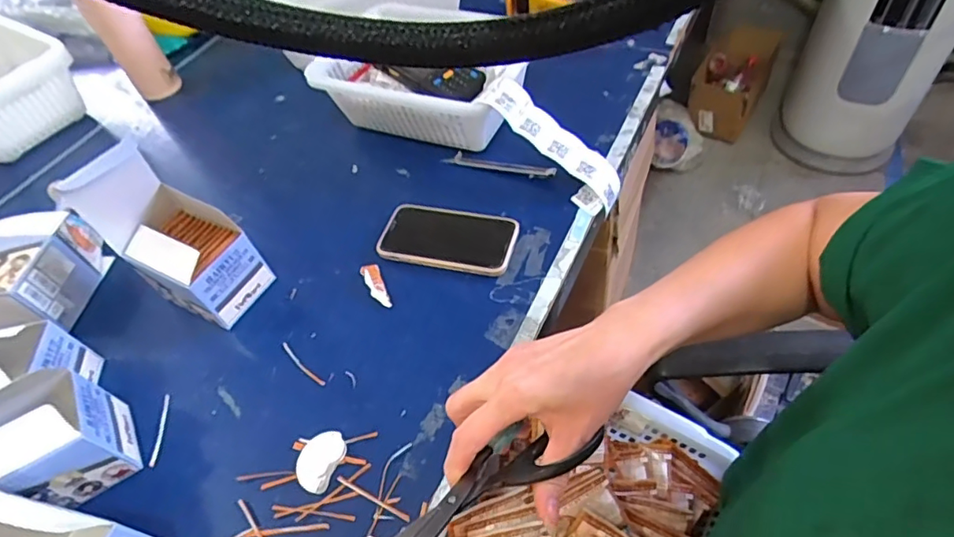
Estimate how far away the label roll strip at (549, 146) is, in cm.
62.6
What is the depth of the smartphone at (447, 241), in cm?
60.9
